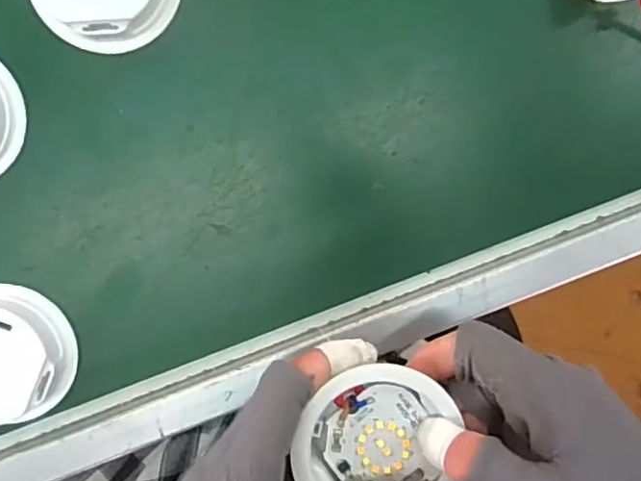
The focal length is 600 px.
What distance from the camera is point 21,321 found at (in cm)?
30.8

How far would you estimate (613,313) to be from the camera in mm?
1142

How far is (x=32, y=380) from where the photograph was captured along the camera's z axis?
30.8cm

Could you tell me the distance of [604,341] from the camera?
1.16 meters

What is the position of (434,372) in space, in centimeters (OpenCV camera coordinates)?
(5.1, 5.8, 25.9)

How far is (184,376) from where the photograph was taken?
1.100ft

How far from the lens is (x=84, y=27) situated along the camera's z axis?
29.4 centimetres

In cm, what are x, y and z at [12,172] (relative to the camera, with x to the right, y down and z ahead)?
(-15.6, -3.5, 31.9)

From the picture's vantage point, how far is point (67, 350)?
0.33 meters

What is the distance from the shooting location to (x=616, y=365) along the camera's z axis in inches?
45.74

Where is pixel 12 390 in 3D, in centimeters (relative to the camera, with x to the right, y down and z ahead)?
(-15.0, 7.4, 30.8)

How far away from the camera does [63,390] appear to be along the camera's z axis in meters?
0.33

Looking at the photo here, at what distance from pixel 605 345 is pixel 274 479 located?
43.46 inches
